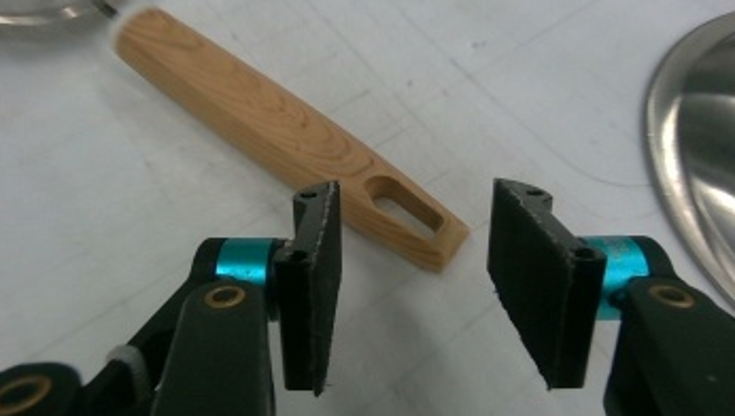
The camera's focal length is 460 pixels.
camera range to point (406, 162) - 14 cm
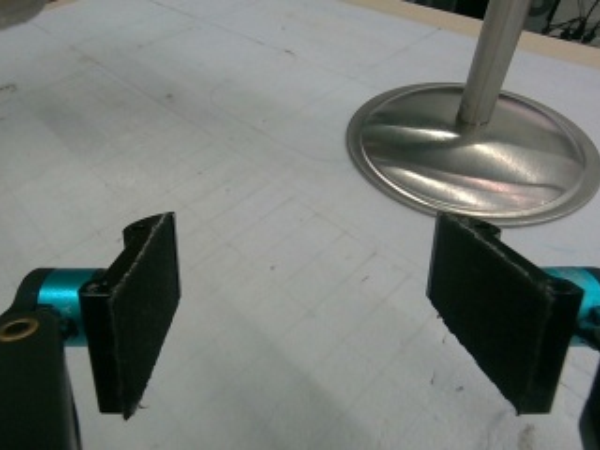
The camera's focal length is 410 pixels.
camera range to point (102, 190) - 24 cm
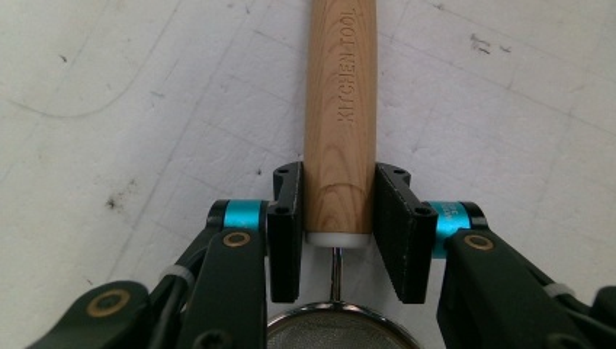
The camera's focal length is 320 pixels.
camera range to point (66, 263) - 11 cm
